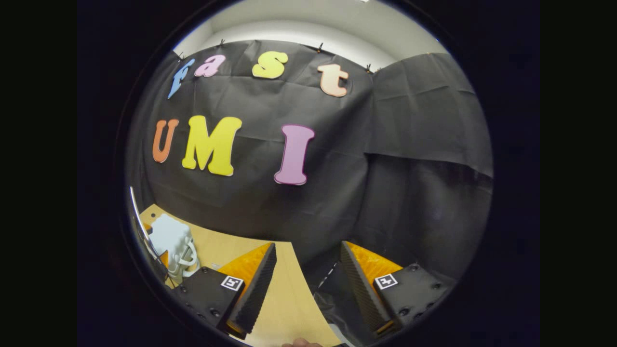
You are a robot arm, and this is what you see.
Tell me the distance from the viewpoint to the spot at x=353, y=81.
Answer: Estimated at 0.794m.
Is it more than 0.4m from the camera to the spot at x=238, y=198?
Answer: yes
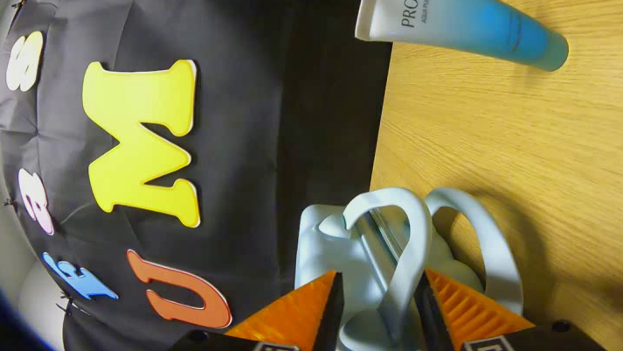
Tell me the distance from the viewpoint to the spot at x=294, y=141.
Answer: Estimated at 0.471m.
Is it more than 1.1m from the camera to the spot at x=190, y=320?
Answer: no
